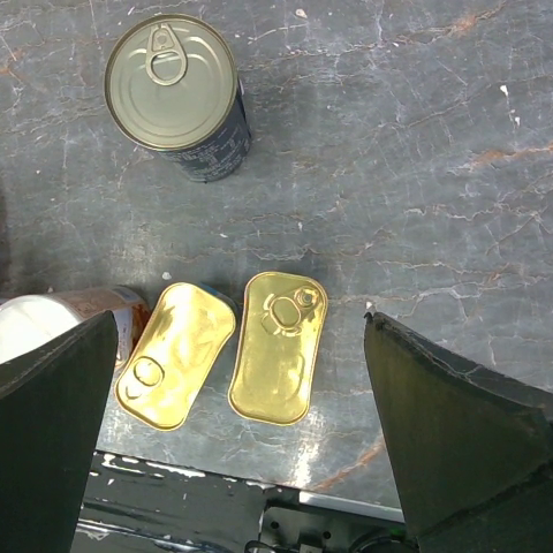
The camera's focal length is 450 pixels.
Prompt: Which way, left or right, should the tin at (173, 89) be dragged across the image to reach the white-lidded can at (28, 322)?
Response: Left

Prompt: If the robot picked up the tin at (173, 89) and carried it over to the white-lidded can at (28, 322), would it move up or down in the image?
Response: Down

